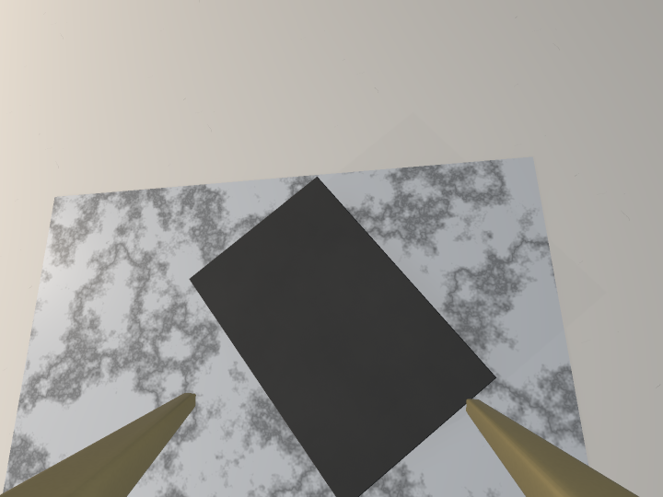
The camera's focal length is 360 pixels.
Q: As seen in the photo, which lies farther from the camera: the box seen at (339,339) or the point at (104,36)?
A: the point at (104,36)
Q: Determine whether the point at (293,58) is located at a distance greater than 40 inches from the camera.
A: nope
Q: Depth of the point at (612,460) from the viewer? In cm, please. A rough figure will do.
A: roughly 29 centimetres
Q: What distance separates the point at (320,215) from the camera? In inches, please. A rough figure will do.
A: roughly 12 inches
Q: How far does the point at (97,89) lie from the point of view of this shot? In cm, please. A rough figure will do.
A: roughly 45 centimetres
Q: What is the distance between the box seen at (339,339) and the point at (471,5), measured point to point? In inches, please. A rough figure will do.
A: roughly 16 inches
